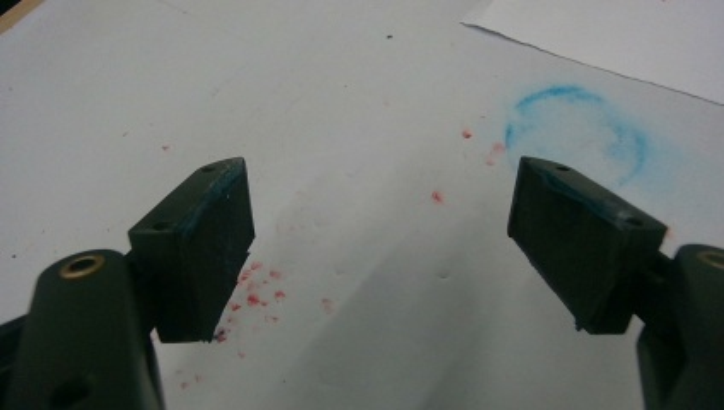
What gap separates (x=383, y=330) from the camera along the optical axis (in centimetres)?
12.0

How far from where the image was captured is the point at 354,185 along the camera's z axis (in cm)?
14.7

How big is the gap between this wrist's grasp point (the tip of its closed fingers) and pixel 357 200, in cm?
3.6

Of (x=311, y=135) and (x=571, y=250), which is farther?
(x=311, y=135)

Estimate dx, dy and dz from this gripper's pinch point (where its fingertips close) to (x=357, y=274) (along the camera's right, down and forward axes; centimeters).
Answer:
(-0.6, 2.9, 2.3)

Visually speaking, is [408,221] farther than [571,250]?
Yes

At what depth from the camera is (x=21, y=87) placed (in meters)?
0.24

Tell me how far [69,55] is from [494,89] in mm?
273

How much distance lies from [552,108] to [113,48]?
260 millimetres

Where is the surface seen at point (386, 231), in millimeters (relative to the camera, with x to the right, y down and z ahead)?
(9, 9, 135)

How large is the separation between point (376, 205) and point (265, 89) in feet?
0.30

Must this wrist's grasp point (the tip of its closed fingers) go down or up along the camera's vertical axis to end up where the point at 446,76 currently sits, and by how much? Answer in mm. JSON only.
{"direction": "up", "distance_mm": 52}

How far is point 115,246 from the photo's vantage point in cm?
16.1

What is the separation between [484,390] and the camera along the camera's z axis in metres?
0.11

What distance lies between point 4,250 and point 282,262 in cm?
14.7

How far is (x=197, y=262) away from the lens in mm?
78

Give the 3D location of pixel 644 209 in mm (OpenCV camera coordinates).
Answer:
(90, 1, 117)

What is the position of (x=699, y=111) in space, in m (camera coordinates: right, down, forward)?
(0.116, -0.032, 0.127)

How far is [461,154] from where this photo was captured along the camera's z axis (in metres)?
0.14

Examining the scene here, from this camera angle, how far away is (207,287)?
8.3cm

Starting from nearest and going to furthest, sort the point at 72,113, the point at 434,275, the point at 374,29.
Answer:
the point at 434,275 < the point at 374,29 < the point at 72,113

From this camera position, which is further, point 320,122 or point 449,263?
point 320,122

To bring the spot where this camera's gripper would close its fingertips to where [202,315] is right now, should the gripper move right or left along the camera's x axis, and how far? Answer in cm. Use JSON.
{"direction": "left", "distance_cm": 3.9}

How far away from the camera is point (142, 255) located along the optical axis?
7.4 centimetres

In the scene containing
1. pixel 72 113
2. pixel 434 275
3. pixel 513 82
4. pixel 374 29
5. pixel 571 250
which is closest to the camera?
pixel 571 250

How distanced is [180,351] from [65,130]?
16.0cm

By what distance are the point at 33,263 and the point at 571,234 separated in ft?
0.71
